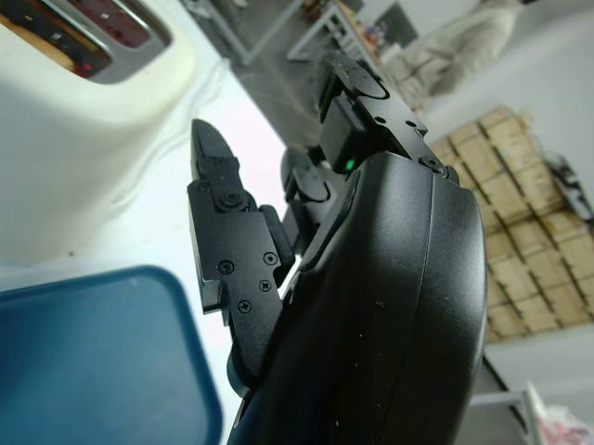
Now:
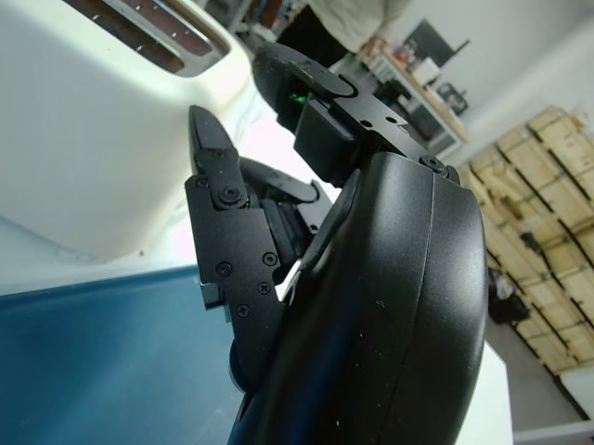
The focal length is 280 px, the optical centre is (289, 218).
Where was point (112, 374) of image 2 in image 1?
[35, 388]
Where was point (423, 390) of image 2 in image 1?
on the gripper
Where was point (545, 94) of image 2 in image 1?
[498, 93]
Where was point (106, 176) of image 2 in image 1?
[16, 185]
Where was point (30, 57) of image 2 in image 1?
out of view
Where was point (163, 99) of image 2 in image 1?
[79, 111]
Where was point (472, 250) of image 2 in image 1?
on the gripper
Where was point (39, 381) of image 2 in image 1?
out of view
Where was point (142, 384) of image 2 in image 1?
[69, 397]
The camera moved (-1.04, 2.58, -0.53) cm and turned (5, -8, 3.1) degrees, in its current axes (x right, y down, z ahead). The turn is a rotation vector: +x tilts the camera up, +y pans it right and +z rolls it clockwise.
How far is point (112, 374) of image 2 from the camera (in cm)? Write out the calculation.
Same point in image 1: (35, 388)
Lens distortion: too large to triangulate
Estimated depth ≈ 18.2 cm
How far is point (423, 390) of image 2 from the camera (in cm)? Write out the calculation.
Same point in image 1: it moves with the camera, so can't triangulate
Estimated depth ≈ 5.0 cm
